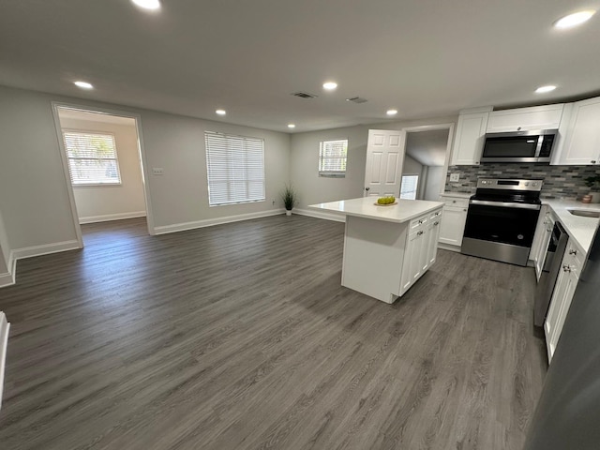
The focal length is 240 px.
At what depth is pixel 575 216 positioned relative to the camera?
2.40m

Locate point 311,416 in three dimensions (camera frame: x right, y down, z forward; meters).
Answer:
(0.07, 1.10, 1.40)

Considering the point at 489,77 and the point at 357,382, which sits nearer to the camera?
the point at 357,382

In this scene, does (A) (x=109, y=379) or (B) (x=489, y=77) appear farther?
(B) (x=489, y=77)

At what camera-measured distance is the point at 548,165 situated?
3.61m

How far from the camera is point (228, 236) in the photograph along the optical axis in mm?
4934

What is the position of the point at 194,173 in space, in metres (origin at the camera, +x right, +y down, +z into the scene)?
(-2.34, -1.13, 5.40)

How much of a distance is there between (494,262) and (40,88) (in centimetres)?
698

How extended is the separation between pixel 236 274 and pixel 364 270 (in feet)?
5.34

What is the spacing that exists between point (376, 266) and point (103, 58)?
3411mm

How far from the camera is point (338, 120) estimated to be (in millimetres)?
5152

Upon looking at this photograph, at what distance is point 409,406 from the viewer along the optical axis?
4.83 feet

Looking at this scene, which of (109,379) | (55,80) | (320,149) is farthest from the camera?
(320,149)

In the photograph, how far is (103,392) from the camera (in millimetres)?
1520

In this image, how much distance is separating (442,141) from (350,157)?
2.33 meters

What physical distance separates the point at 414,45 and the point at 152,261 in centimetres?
404

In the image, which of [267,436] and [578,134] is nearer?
[267,436]

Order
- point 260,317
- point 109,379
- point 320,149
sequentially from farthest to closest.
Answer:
point 320,149
point 260,317
point 109,379

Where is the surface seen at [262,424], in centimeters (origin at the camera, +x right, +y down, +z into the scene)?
(-21, 110, 135)

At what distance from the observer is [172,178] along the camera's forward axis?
507cm

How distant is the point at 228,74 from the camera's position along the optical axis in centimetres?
272

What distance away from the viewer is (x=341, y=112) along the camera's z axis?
445cm

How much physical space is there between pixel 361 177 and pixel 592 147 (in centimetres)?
359
